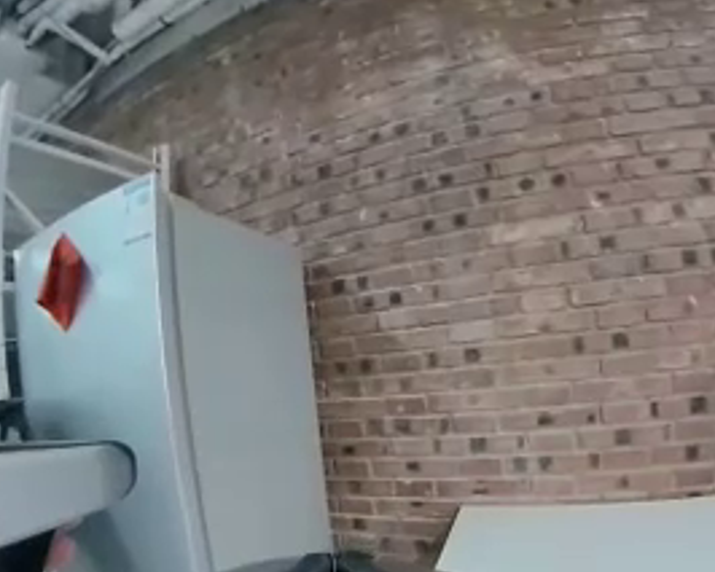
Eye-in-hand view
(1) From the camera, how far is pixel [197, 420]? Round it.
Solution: 63 centimetres.
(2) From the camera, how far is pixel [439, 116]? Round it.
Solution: 109 centimetres.
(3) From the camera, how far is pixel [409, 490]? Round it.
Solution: 101 centimetres.
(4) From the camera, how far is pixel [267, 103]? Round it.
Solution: 130 centimetres.
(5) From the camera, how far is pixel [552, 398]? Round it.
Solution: 92 centimetres.
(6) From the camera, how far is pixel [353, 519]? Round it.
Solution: 106 centimetres.
